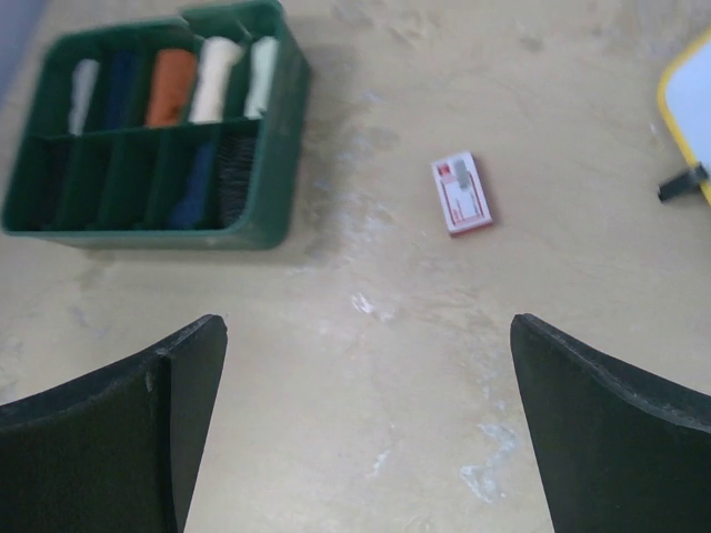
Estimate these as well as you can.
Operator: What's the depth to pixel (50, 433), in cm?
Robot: 7 cm
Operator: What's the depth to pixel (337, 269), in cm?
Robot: 45 cm
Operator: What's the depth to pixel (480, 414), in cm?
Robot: 38 cm
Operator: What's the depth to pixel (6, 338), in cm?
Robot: 58 cm
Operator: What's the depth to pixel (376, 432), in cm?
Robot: 40 cm
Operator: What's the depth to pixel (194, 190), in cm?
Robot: 47 cm
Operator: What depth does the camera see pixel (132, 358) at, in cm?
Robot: 10 cm
